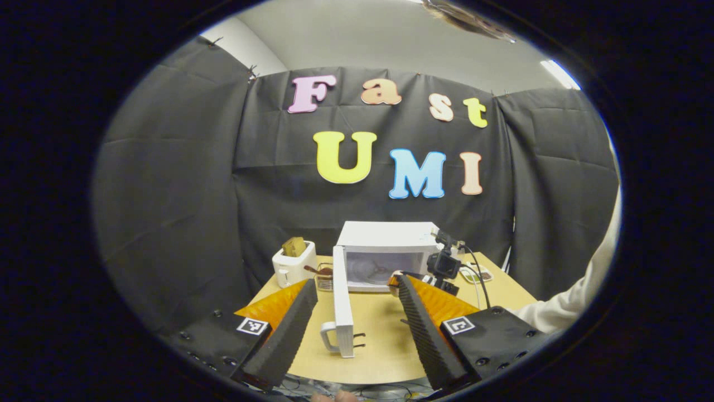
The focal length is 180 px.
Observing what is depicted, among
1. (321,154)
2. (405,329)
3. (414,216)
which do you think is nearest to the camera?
(405,329)

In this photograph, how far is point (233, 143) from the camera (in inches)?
31.83

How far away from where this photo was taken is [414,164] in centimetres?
101.6

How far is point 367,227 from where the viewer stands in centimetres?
77.6

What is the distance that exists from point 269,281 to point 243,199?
0.561 m

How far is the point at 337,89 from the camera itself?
35.98 inches

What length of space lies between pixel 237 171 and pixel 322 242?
714mm

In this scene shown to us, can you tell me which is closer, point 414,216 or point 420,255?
point 420,255

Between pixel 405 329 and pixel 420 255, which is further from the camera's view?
pixel 420 255

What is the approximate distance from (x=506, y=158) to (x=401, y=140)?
2.872ft

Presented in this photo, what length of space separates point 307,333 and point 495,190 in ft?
4.763

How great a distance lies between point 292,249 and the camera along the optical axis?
0.682 meters

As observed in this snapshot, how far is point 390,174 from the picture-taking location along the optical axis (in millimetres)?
1016

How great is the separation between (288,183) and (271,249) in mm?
471

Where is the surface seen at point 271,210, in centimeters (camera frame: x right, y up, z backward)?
(-49.5, -3.5, -95.1)

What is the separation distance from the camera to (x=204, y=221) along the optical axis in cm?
64.9

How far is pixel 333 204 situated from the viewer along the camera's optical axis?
100.3 centimetres

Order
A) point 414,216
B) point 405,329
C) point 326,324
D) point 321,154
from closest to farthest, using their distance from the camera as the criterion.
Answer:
point 326,324
point 405,329
point 321,154
point 414,216

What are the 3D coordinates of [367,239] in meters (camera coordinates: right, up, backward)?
(0.037, -0.144, -0.637)

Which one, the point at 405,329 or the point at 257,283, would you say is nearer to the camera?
the point at 405,329

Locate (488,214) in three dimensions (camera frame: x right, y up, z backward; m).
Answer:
(0.963, -0.081, -1.040)

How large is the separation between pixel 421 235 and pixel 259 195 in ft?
2.913

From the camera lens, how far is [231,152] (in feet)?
2.630
